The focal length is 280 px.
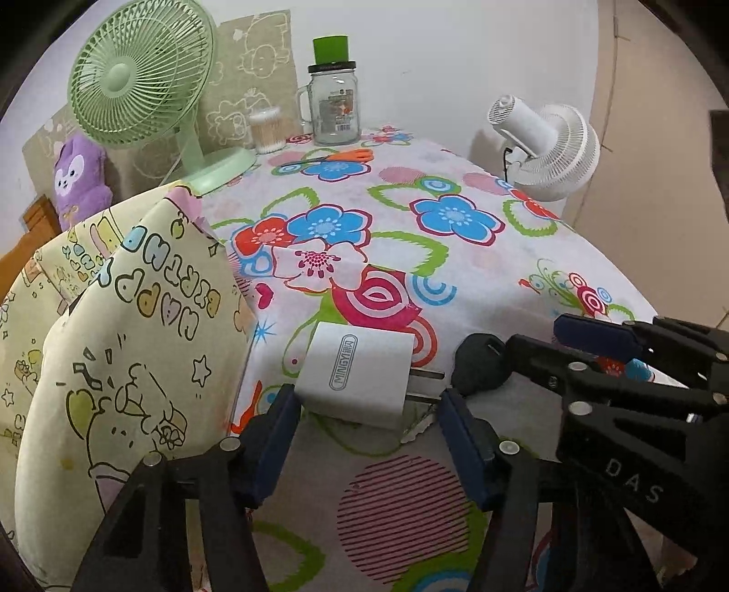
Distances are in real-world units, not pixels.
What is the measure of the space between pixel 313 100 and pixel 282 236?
27.9cm

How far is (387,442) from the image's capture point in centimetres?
11.6

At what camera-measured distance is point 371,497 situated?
0.10 metres

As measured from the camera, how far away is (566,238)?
0.681 feet

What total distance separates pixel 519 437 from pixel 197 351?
14.6 centimetres

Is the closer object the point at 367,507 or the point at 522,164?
the point at 367,507

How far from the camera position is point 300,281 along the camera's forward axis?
17.8 centimetres

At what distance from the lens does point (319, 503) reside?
0.324ft

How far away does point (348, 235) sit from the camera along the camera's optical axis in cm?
21.0

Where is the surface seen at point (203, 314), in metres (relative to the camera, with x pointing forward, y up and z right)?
(0.101, 0.001, -0.067)

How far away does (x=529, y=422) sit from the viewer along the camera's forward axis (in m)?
0.11

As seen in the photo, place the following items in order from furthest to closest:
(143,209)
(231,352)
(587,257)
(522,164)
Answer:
1. (522,164)
2. (587,257)
3. (231,352)
4. (143,209)

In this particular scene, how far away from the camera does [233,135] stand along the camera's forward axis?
39.6cm

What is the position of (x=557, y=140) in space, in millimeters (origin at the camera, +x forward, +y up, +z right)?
(433, 407, 435)

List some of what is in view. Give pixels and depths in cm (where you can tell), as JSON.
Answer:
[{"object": "pale yellow cartoon-printed fabric bag", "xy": [119, 355]}, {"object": "green desk fan", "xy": [146, 78]}, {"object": "orange-handled scissors", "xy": [340, 157], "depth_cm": 33.0}, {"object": "black lid", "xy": [332, 68]}]

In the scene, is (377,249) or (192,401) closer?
(192,401)

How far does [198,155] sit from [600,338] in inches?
19.52

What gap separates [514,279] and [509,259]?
22 millimetres
